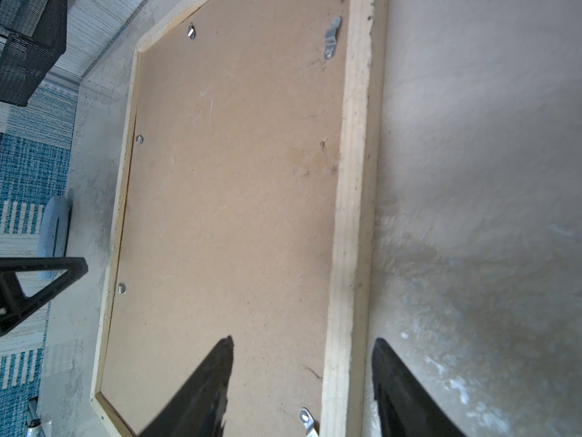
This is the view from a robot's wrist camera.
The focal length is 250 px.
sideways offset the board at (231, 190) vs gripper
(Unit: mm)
About 55 millimeters to the left, I think.
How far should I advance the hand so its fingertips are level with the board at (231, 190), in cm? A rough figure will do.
13 centimeters ahead.
